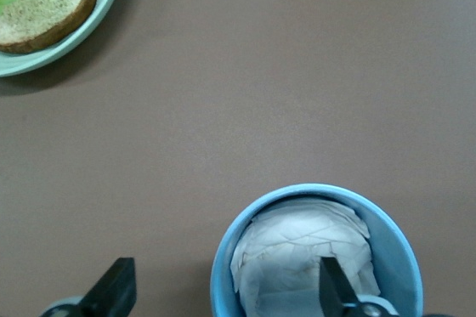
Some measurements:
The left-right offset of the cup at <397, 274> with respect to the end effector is 0.086 meters right.
